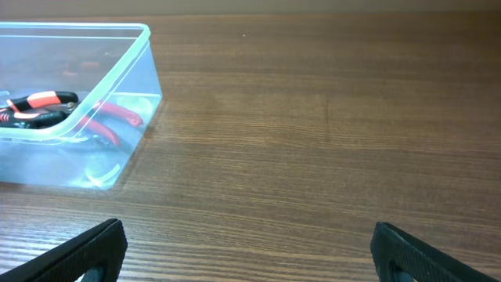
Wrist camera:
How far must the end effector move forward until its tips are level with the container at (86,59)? around 29 centimetres
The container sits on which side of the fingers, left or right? left
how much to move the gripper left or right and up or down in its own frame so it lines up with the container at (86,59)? left by 23 centimetres, then up by 3 centimetres
